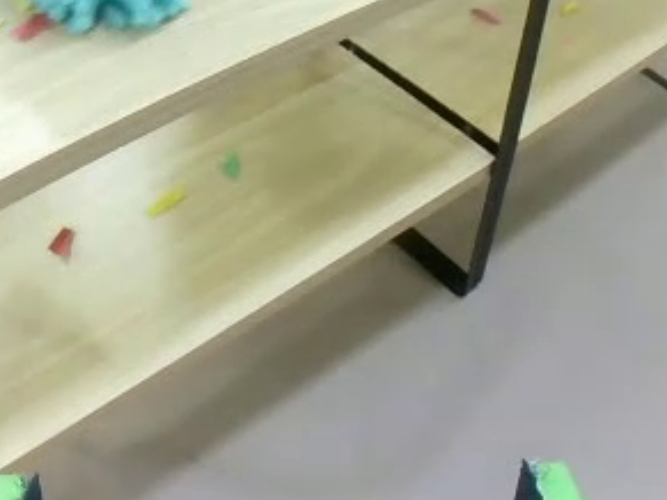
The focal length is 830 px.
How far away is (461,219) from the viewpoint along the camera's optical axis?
2.486 ft

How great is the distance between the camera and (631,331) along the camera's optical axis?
68.6cm

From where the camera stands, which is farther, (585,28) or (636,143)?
(636,143)

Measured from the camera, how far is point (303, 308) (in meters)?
0.687

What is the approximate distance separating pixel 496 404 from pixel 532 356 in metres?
0.058

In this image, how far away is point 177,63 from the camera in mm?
347

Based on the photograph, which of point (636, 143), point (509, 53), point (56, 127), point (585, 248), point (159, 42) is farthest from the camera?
point (636, 143)

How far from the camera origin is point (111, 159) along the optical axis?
0.570m

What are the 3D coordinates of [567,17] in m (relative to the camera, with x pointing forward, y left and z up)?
(0.699, -0.208, 0.205)

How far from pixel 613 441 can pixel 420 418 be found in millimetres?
155

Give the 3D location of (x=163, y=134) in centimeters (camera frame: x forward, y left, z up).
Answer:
(58.8, 12.2, 8.4)

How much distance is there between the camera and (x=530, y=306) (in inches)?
27.53

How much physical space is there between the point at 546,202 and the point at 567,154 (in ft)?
0.245

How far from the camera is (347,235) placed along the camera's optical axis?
53.1 cm

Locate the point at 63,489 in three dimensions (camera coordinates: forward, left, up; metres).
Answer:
(0.573, 0.198, -0.177)

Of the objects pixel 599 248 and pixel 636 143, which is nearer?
pixel 599 248

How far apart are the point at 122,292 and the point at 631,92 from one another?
0.647 m

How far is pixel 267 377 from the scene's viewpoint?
2.114 feet

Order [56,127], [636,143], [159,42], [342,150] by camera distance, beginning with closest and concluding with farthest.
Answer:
1. [56,127]
2. [159,42]
3. [342,150]
4. [636,143]

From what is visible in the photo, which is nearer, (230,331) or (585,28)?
(230,331)

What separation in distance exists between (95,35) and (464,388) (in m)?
0.412

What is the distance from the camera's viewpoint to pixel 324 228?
1.754 ft

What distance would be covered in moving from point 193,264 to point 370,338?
0.208 meters
